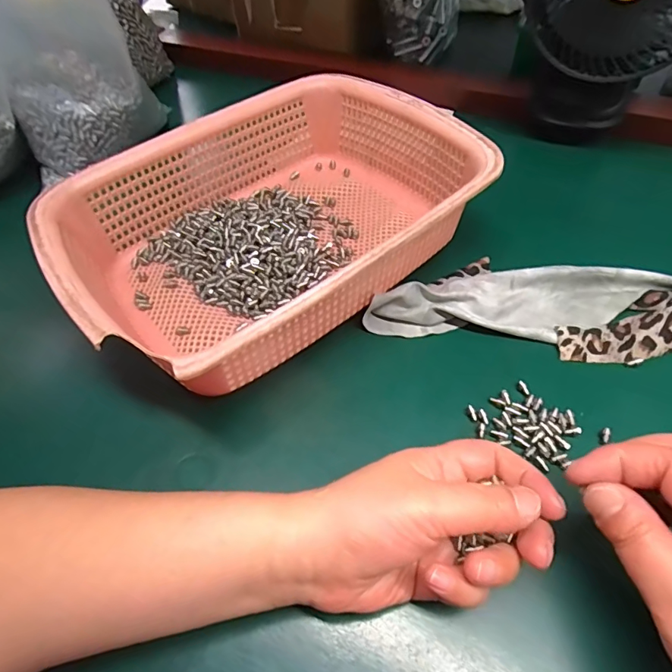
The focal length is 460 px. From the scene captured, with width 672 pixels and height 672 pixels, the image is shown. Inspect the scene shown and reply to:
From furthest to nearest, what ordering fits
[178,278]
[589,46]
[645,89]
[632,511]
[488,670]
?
[645,89]
[589,46]
[178,278]
[488,670]
[632,511]

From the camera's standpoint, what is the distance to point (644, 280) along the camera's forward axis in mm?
334

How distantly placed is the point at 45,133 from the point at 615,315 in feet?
1.62

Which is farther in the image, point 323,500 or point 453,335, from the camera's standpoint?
point 453,335

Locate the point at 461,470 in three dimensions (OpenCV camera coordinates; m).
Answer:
(0.062, 0.066, 0.227)

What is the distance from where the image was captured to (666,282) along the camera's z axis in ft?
1.08

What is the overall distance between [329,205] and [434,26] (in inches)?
11.72

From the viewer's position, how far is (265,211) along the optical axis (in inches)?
15.66

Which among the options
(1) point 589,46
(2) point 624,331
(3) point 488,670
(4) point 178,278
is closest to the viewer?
(3) point 488,670

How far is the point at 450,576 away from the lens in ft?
0.64

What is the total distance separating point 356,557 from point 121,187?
0.32 metres

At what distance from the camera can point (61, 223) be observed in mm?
322

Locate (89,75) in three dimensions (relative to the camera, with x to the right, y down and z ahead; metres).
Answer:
(-0.228, -0.242, 0.428)

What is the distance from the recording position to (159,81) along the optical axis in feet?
1.82

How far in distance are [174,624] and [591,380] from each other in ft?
0.91

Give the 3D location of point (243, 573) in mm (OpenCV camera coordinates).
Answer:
(-40, 101, 196)

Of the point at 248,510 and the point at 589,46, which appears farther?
the point at 589,46

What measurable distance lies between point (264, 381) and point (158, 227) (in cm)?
18.3

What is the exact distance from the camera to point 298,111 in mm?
419

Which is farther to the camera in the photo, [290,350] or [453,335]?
[453,335]

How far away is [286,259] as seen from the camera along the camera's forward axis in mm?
364

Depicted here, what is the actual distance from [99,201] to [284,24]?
361mm

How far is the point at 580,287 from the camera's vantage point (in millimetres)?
341
